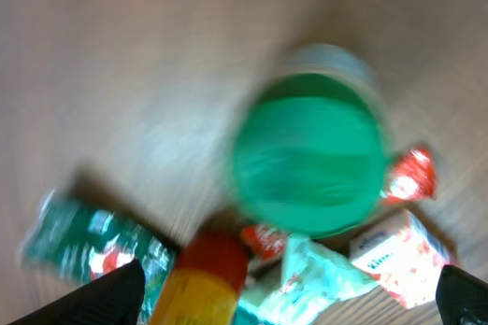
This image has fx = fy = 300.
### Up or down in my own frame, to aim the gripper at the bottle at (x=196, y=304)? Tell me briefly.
Shift down.

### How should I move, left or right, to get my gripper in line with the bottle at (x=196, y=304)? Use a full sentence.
To center on the bottle at (x=196, y=304), the arm must translate left.

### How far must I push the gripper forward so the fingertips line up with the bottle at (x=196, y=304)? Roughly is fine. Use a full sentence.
Depth-wise, along the approach, the bottle at (x=196, y=304) lies in front of the fingers by 8cm.

